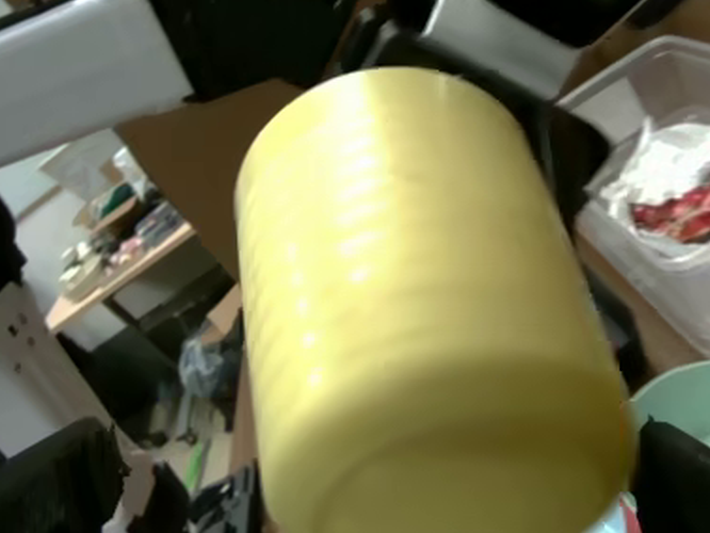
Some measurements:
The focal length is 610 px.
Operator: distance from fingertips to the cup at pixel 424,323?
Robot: roughly 3.0 cm
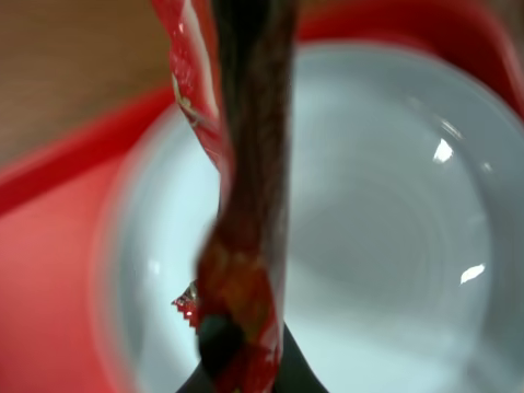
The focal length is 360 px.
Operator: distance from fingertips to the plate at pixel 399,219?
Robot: roughly 8.7 cm
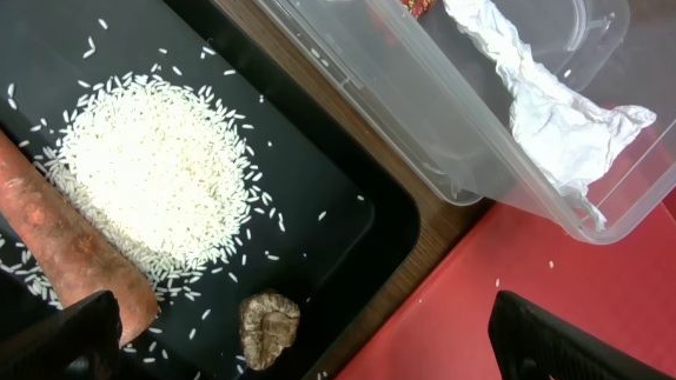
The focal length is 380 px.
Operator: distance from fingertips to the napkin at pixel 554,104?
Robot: roughly 18.1 cm
